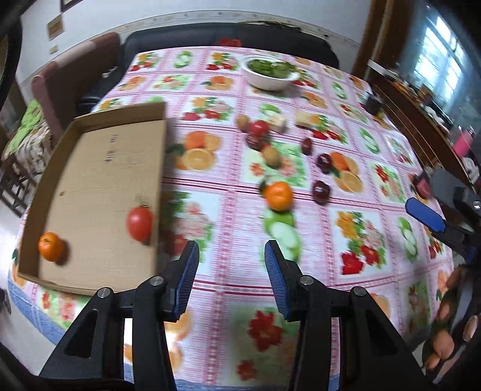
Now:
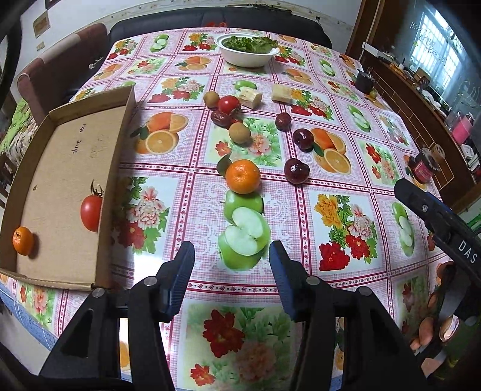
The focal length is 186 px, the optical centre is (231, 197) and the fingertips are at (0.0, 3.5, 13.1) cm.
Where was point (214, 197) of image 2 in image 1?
[253, 213]
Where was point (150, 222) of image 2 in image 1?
[197, 234]
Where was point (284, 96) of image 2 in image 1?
[306, 121]
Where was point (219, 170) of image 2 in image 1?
[257, 190]
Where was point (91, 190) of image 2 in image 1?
[137, 201]
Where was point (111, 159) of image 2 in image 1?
[157, 173]
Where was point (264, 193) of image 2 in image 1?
[294, 210]
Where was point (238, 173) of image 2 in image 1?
[276, 193]
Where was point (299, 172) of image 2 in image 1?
[324, 192]
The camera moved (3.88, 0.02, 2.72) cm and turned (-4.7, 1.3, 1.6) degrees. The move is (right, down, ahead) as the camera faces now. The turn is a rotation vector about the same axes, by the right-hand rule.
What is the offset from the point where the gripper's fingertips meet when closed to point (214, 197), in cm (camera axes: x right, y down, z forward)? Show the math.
Same point in image 1: (253, 213)
Lens distortion: small
Corrected for the turn = (253, 213) rotated by (4.7, -1.3, -1.6) degrees = (249, 197)
Shift in x = 249 - 214 = 35 px
Pixels from centre = 249 - 231 = 18 px
Depth = (focal length · move right - pixels from centre · move ahead) / shift = (186 · 3.88 - 18 · 2.72) / 35 = (721.68 - 48.96) / 35 = 672.72 / 35 = 19.2 cm
Right of the camera = (x - centre x) · depth / focal length = (214 - 231) · 19.2 / 186 = -1.8 cm
Down from the camera = (y - centre y) · depth / focal length = (197 - 197) · 19.2 / 186 = 0.0 cm
From the fingertips = (right, down, depth) - fingertips = (-1.8, 0.0, 19.2) - (0.0, 3.5, 13.1) = (-1.8, -3.5, 6.1) cm
Would closing now pinch that exact spot? no
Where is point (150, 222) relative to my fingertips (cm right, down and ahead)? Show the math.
Same point in image 1: (197, 234)
Lens distortion: too large to triangulate
Depth by eye ≈ 17.0 cm
Right of the camera ≈ -8.0 cm
Down from the camera ≈ 2.5 cm
From the fingertips = (right, down, depth) - fingertips = (-8.0, 2.5, 17.0) - (0.0, 3.5, 13.1) = (-8.0, -1.0, 3.9) cm
Would closing now pinch that exact spot? no
